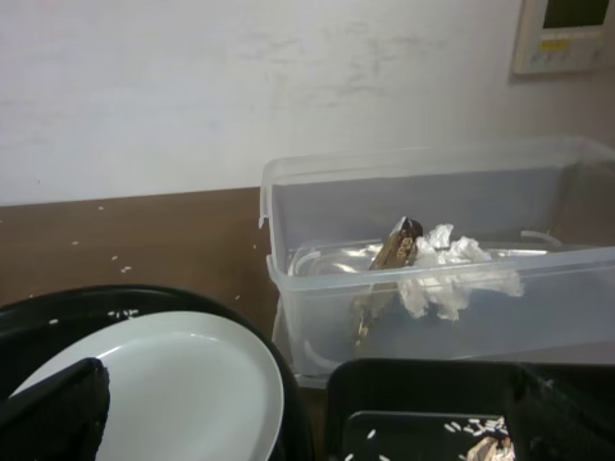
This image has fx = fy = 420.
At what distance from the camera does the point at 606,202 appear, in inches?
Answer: That's 15.2 inches.
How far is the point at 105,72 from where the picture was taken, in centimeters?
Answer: 53.7 centimeters.
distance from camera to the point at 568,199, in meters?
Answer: I'd say 0.433 meters.
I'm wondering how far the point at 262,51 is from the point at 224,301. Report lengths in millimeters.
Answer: approx 335 millimeters
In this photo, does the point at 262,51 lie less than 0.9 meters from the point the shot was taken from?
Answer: yes
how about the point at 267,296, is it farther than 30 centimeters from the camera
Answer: yes
